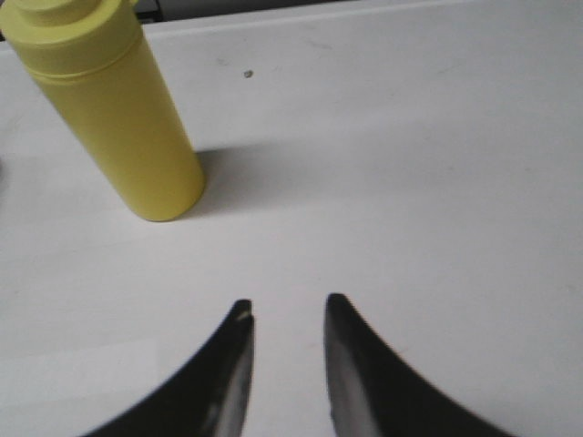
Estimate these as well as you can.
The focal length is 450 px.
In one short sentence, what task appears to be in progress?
The gripper appears to be approaching a yellow container on a pale surface, possibly to pick it up.
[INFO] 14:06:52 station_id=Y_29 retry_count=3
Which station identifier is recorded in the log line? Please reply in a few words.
Y_29
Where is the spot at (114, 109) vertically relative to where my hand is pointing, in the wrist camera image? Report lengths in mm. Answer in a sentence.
Looking through the wrist camera, the vertical separation between the gripper's forward line and the spot at (114, 109) is 36 mm up.
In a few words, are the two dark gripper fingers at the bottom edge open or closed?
Open, with a gap between them
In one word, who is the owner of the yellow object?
Unknown
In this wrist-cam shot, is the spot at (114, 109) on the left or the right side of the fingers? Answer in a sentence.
The lateral correction needed for the spot at (114, 109) is to the left.
